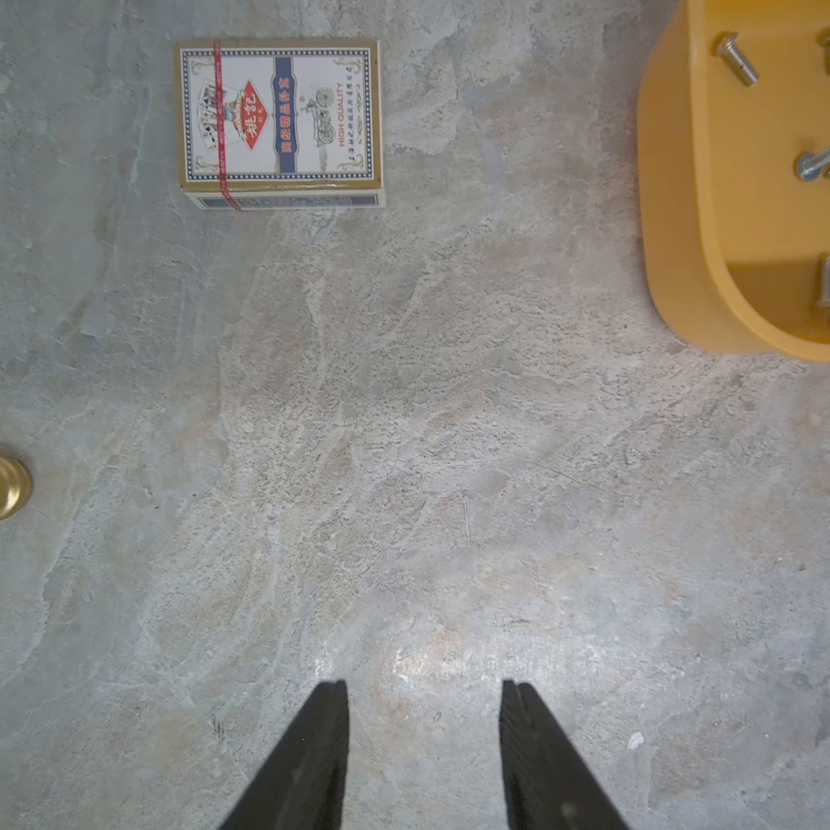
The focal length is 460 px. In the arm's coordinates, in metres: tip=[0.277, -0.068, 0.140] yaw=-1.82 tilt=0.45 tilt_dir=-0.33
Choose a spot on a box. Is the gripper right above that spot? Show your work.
Box: pixel (299, 96)
Going straight down, the gripper lands at: (417, 540)
Error right in the image ≈ -0.050 m
Error up in the image ≈ 0.183 m
Image right, in the arm's axes = (cos(yaw), sin(yaw)) = (cos(-1.82), sin(-1.82)) = (-0.247, -0.969)
Image up, in the arm's axes = (-sin(yaw), cos(yaw)) = (0.969, -0.247)
Move = error right * image right + error up * image up = -0.050 * (-0.247, -0.969) + 0.183 * (0.969, -0.247) = (0.190, 0.003) m
Goal = tip + move = (0.277, -0.068) + (0.190, 0.003) = (0.467, -0.065) m
Distance to move = sqrt(0.190^2 + 0.003^2) = 0.190 m
Lined up (within 0.02 m)? 0.190 >= 0.02, so no
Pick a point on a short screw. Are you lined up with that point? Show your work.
Short screw: pixel (728, 50)
Going straight down, the gripper lands at: (417, 540)
Error right in the image ≈ 0.141 m
Error up in the image ≈ 0.211 m
Image right, in the arm's axes = (cos(yaw), sin(yaw)) = (cos(-1.82), sin(-1.82)) = (-0.247, -0.969)
Image up, in the arm's axes = (-sin(yaw), cos(yaw)) = (0.969, -0.247)
Move = error right * image right + error up * image up = 0.141 * (-0.247, -0.969) + 0.211 * (0.969, -0.247) = (0.170, -0.189) m
Goal = tip + move = (0.277, -0.068) + (0.170, -0.189) = (0.447, -0.257) m
Distance to move = sqrt(0.170^2 + (-0.189)^2) = 0.254 m
Lined up (within 0.02 m)? 0.254 >= 0.02, so no
